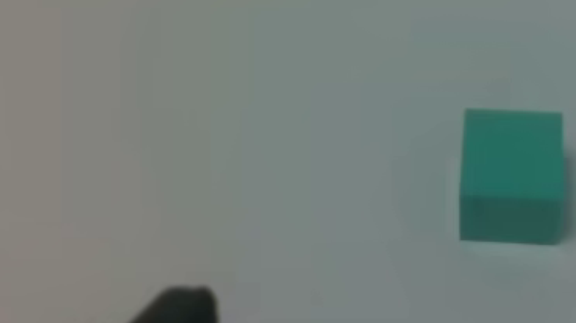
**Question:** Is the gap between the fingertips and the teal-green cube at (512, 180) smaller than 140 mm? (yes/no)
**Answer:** No

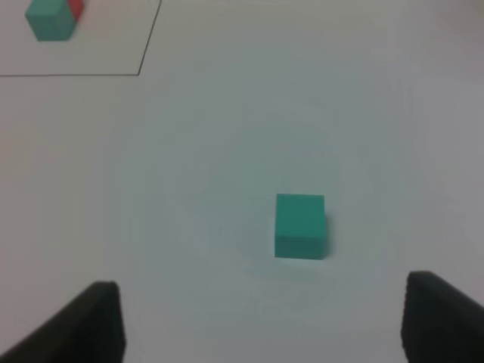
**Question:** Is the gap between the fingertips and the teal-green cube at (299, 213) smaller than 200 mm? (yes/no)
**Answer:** No

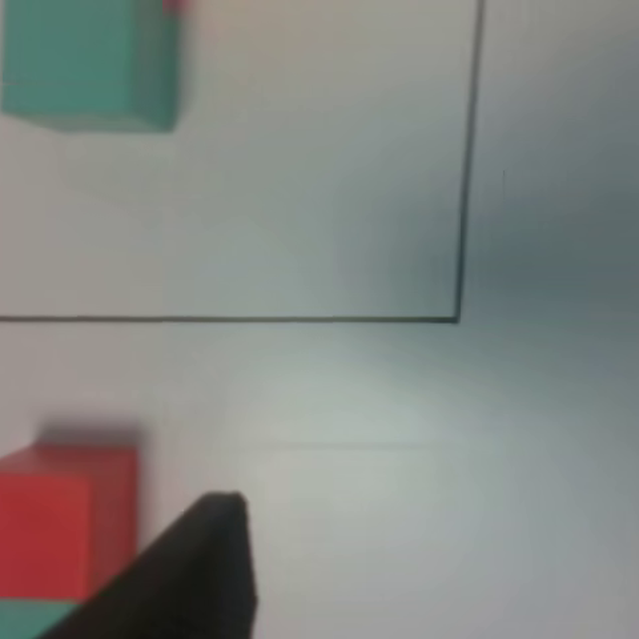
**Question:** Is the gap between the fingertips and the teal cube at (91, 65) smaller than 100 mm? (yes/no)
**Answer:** No

